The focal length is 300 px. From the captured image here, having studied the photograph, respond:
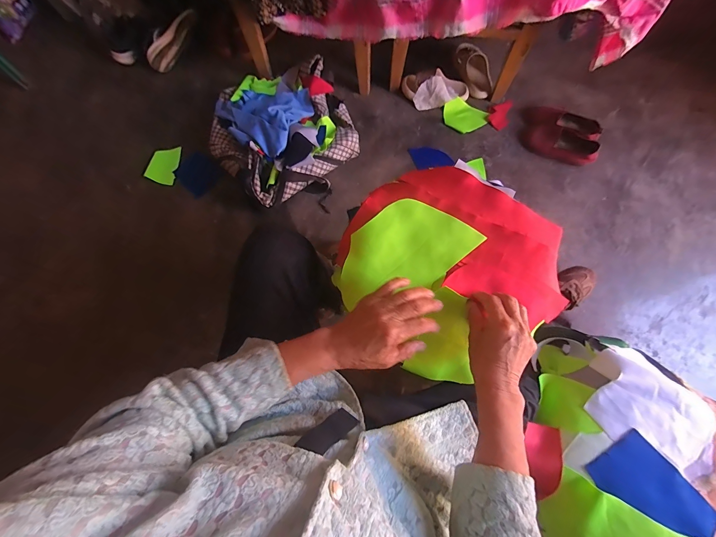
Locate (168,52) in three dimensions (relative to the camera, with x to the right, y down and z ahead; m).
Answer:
(-0.640, -0.730, 1.016)

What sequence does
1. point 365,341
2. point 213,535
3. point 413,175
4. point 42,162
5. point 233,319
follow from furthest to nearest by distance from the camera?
point 42,162 > point 413,175 > point 233,319 > point 365,341 > point 213,535

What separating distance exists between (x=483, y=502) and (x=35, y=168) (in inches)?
67.86

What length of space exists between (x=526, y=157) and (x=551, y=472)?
0.893 m

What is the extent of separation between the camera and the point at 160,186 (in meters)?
0.967

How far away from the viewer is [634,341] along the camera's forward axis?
882 millimetres

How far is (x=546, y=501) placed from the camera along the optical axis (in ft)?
1.643

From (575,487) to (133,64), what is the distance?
1.638 m

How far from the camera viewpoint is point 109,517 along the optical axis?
18.5 centimetres

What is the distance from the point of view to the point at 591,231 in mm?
933

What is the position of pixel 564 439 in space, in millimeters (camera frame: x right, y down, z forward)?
(349, 289, 509)

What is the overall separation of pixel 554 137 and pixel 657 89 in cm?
45.9

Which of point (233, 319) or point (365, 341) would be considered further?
point (233, 319)

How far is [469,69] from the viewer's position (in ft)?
3.388

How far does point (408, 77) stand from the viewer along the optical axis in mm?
1039

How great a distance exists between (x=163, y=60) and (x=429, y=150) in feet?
3.100

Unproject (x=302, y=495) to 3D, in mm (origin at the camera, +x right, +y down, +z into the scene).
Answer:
(-46, 187, 249)

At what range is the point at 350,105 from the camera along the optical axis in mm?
1037

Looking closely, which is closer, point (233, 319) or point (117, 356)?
point (233, 319)

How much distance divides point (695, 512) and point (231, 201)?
1171 millimetres

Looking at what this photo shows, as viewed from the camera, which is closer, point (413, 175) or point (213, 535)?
point (213, 535)

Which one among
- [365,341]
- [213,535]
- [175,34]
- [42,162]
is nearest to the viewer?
[213,535]

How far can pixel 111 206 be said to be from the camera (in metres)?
0.946
